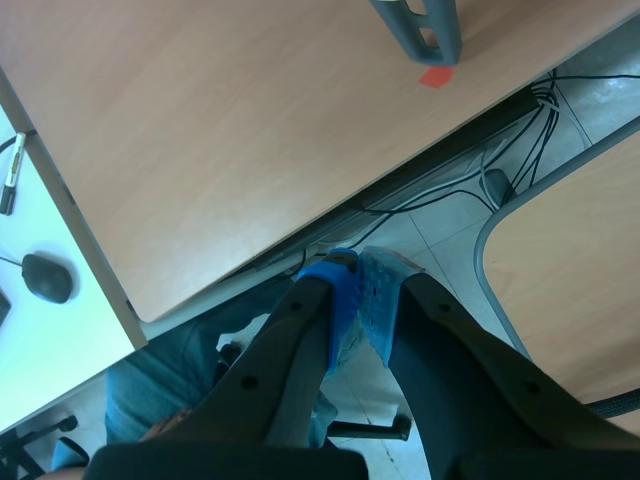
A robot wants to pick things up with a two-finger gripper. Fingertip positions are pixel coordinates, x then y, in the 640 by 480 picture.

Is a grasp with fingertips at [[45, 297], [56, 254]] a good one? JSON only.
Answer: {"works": true}

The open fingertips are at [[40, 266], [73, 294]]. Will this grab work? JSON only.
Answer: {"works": false, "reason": "finger_hits_object"}

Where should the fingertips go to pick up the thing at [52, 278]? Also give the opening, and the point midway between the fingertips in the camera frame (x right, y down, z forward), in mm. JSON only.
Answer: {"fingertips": [[59, 253], [60, 308]], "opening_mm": 87, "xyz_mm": [-390, 50, 576]}

